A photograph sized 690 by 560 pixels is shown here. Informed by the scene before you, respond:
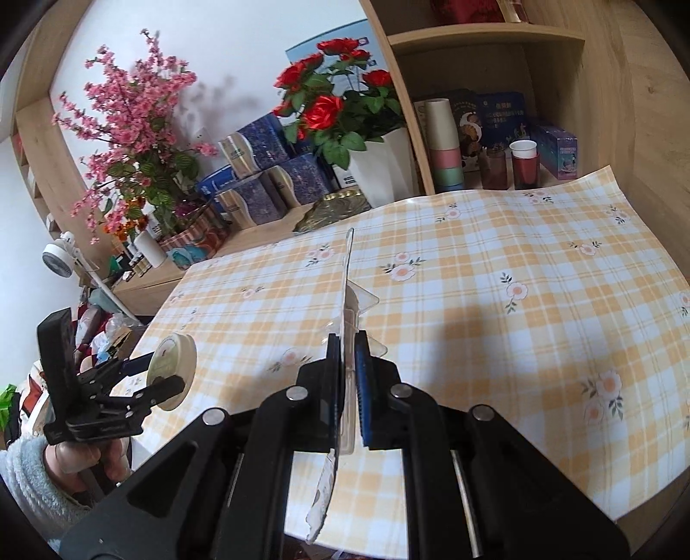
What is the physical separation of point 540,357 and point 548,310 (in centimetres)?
7.0

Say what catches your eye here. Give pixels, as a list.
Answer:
- flat white blister pack (347, 301)
- wooden shelf (489, 34)

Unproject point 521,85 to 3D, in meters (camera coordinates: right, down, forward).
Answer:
(0.523, -0.565, 0.500)

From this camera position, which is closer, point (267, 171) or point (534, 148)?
point (534, 148)

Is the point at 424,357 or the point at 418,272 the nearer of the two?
the point at 424,357

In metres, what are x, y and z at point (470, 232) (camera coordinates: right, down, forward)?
(0.215, -0.075, 0.418)

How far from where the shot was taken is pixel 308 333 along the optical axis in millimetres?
382

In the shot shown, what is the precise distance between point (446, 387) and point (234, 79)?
3.516 ft

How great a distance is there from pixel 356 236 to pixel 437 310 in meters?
0.259

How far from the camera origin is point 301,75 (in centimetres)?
38.0

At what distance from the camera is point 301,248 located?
0.577 meters

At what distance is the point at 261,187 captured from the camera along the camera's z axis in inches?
30.56

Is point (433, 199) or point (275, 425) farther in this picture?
point (433, 199)

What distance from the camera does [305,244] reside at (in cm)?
58.4

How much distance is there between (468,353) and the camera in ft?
0.876

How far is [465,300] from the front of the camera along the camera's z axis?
1.057 feet

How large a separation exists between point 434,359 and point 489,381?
0.229ft

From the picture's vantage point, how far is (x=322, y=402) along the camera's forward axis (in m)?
0.075
